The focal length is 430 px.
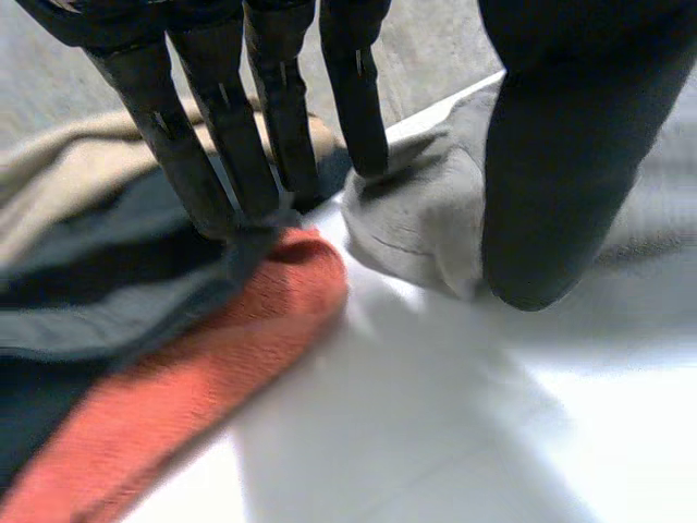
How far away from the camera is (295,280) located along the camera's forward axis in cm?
22.5

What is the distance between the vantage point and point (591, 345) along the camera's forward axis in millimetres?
133

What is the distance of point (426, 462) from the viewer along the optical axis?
126mm

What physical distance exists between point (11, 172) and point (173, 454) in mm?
210

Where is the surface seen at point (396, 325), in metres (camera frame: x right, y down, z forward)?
(0.020, 0.026, 0.183)

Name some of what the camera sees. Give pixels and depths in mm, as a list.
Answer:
- dark garment (99, 274): 177 mm
- orange cloth (197, 372): 165 mm

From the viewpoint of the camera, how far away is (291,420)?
0.159 metres

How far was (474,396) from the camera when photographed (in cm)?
13.8

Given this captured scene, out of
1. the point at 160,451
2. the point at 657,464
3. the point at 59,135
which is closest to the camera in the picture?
the point at 657,464

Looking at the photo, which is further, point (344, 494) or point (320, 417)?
point (320, 417)

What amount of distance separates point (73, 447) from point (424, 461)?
12.0cm

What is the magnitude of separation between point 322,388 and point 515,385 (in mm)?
72

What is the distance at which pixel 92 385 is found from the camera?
0.521 ft

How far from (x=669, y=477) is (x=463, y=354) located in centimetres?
6.6

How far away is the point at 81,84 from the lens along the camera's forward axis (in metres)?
0.517

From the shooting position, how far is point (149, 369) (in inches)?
6.39

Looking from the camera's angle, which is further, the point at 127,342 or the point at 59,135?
the point at 59,135

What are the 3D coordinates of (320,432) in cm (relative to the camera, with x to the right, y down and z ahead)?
(-1.0, 5.9, 15.0)
